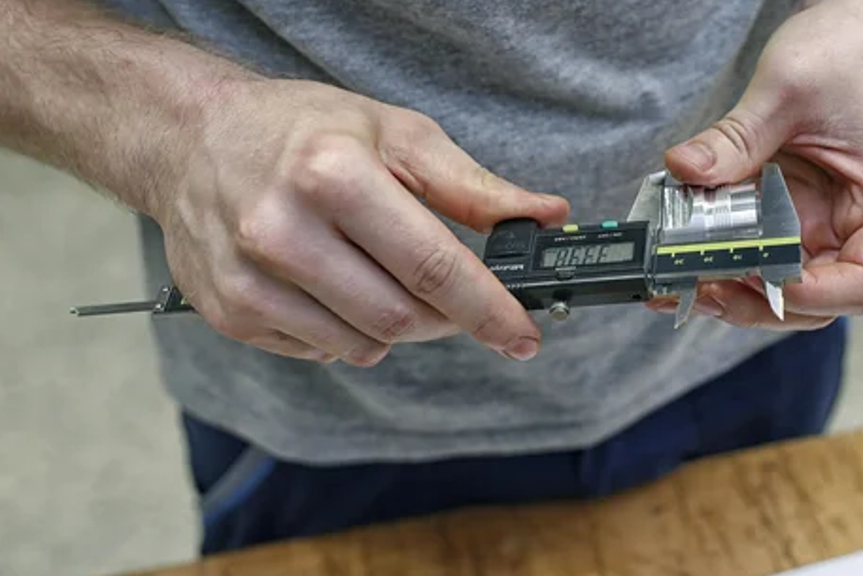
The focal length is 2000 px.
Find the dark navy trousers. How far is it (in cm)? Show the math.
Pixel: (512, 480)
Opposite edges: (206, 514), (835, 395)
Size in the image = √((835 - 206)² + (514 - 395)²) = 640 px
Real size ≈ 30.2 cm
Distance = focal length · real size / size in the image = 2000 · 30.2 / 640 = 94.4 cm
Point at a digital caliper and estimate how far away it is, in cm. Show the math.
Pixel: (627, 254)
Opposite edges: (72, 310), (797, 231)
Size in the image = √((797 - 72)² + (310 - 231)²) = 729 px
Real size ≈ 26.3 cm
Distance = focal length · real size / size in the image = 2000 · 26.3 / 729 = 72.2 cm
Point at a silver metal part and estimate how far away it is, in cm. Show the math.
Pixel: (710, 212)
Opposite edges: (663, 214), (760, 210)
Size in the image = √((760 - 663)² + (214 - 210)²) = 97 px
Real size ≈ 3.5 cm
Distance = focal length · real size / size in the image = 2000 · 3.5 / 97 = 72.2 cm
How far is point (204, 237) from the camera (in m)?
0.694
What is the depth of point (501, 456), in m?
0.930
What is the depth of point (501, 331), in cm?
70.6
